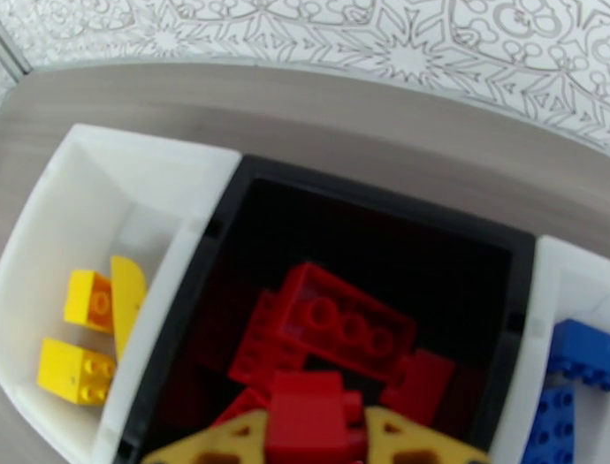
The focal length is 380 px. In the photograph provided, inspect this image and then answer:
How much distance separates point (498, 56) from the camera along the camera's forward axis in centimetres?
22.1

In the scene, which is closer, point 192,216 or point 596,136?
point 192,216

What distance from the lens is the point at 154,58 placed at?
1.153ft

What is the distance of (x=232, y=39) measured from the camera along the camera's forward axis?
12.01 inches

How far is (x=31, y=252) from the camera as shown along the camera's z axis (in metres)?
0.161

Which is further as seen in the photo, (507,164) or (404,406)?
(507,164)

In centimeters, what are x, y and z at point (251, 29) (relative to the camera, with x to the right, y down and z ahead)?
(-4.9, -17.9, 28.7)

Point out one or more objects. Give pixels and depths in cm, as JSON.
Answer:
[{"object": "blue bricks", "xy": [587, 361], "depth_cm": 12.8}, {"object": "held red brick", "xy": [313, 432], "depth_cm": 7.2}]

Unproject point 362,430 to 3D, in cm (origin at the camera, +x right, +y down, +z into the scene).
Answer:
(1.3, 4.7, 7.7)

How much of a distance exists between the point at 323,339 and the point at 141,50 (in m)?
0.376

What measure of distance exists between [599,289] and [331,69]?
0.887 feet

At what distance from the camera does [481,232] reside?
0.390 feet

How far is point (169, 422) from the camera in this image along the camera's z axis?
0.116 metres

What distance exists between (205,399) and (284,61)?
283 mm

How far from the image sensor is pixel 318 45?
0.283 meters

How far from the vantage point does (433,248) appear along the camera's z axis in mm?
133

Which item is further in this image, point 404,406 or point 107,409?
point 404,406

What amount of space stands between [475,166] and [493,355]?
0.153 metres
